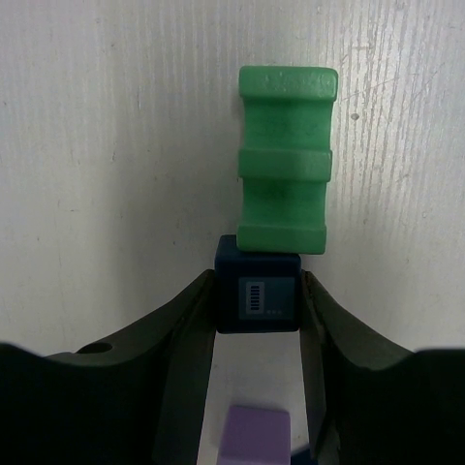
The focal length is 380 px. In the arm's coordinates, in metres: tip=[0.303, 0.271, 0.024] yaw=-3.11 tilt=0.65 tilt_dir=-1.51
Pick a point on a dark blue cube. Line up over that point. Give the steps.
Dark blue cube: pixel (258, 295)
Going straight down, the gripper lands at: (259, 280)
Gap right in the image ≈ 0.000 m
Gap up in the image ≈ 0.001 m
Image right, in the arm's axes = (cos(yaw), sin(yaw)) = (cos(-3.11), sin(-3.11)) = (-1.000, -0.032)
Image up, in the arm's axes = (-sin(yaw), cos(yaw)) = (0.032, -1.000)
Move = gap right × image right + gap up × image up = 0.000 × (-1.000, -0.032) + 0.001 × (0.032, -1.000) = (0.000, -0.001) m
Goal = tip + move = (0.303, 0.271) + (0.000, -0.001) = (0.303, 0.270) m
Length of the move = √(0.000² + (-0.001)²) = 0.001 m
Lined up before the move (within 0.02 m)? 0.001 < 0.02, so yes
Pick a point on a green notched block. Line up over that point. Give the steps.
Green notched block: pixel (286, 160)
Going straight down, the gripper lands at: (259, 280)
Gap right in the image ≈ 0.009 m
Gap up in the image ≈ 0.047 m
Image right, in the arm's axes = (cos(yaw), sin(yaw)) = (cos(-3.11), sin(-3.11)) = (-1.000, -0.032)
Image up, in the arm's axes = (-sin(yaw), cos(yaw)) = (0.032, -1.000)
Move = gap right × image right + gap up × image up = 0.009 × (-1.000, -0.032) + 0.047 × (0.032, -1.000) = (-0.007, -0.047) m
Goal = tip + move = (0.303, 0.271) + (-0.007, -0.047) = (0.296, 0.224) m
Length of the move = √((-0.007)² + (-0.047)²) = 0.048 m
Lined up before the move (within 0.02 m)? 0.048 ≥ 0.02, so no
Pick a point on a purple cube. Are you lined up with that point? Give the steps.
Purple cube: pixel (256, 436)
Going straight down, the gripper lands at: (259, 280)
Gap right in the image ≈ -0.001 m
Gap up in the image ≈ -0.071 m
Image right, in the arm's axes = (cos(yaw), sin(yaw)) = (cos(-3.11), sin(-3.11)) = (-1.000, -0.032)
Image up, in the arm's axes = (-sin(yaw), cos(yaw)) = (0.032, -1.000)
Move = gap right × image right + gap up × image up = -0.001 × (-1.000, -0.032) + (-0.071) × (0.032, -1.000) = (-0.001, 0.071) m
Goal = tip + move = (0.303, 0.271) + (-0.001, 0.071) = (0.302, 0.342) m
Length of the move = √((-0.001)² + 0.071²) = 0.071 m
Lined up (within 0.02 m)? 0.071 ≥ 0.02, so no
